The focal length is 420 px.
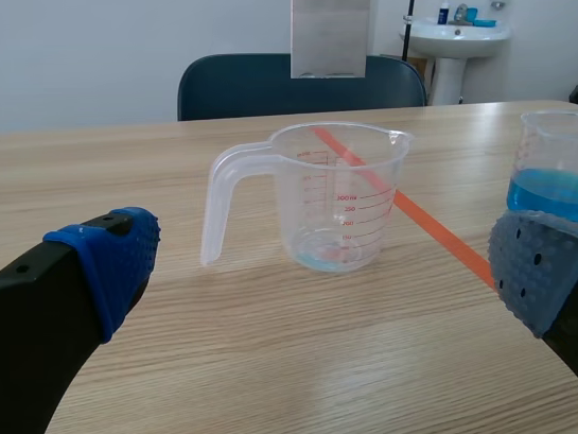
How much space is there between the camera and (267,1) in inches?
43.03

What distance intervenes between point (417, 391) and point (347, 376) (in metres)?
0.036

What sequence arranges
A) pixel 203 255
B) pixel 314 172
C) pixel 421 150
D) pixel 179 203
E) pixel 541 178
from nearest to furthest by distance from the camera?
pixel 314 172
pixel 203 255
pixel 541 178
pixel 179 203
pixel 421 150

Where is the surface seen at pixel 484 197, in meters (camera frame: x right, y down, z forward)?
(0.195, -0.019, 0.419)

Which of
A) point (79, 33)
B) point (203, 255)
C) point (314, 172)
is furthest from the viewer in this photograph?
point (79, 33)

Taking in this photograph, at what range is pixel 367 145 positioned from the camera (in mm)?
313

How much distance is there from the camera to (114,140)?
0.552 metres

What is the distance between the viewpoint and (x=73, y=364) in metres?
0.082

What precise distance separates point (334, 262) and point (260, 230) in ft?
0.272

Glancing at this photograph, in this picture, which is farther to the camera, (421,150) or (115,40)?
(115,40)

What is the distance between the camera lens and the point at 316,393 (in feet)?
0.682

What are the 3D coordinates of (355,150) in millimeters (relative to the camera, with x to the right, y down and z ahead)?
(50, -50, 317)

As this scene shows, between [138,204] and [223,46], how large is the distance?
827mm

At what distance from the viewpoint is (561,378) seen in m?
0.219

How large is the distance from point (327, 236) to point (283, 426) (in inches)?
4.90

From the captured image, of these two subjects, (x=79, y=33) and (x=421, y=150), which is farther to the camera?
(x=79, y=33)

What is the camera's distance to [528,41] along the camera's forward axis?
2449 mm

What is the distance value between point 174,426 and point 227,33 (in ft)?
3.488

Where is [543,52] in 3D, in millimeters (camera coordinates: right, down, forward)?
(1489, -963, 2471)

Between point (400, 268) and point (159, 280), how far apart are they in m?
0.173

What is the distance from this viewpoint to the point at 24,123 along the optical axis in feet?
3.034

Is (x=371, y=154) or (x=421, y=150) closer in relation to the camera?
(x=371, y=154)

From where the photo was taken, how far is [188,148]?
1.745ft
